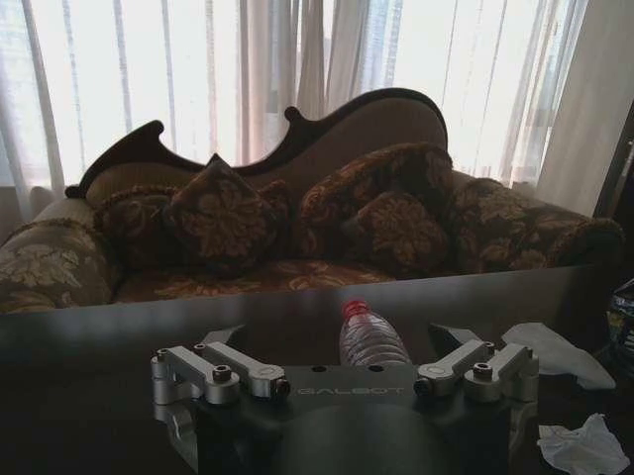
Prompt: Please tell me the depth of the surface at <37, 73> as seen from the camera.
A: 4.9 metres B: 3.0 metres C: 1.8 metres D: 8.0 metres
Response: C

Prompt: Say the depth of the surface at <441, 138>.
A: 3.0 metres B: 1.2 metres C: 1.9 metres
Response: C

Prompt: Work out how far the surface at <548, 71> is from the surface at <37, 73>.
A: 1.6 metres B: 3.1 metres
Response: B

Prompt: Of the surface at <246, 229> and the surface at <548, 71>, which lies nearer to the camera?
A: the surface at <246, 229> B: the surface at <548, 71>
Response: A

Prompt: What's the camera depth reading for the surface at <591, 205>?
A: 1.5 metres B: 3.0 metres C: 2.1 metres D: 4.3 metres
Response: C

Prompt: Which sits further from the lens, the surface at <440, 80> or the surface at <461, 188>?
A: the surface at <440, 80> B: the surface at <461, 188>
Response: A

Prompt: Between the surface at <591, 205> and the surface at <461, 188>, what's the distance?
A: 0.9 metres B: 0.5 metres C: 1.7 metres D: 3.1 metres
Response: A

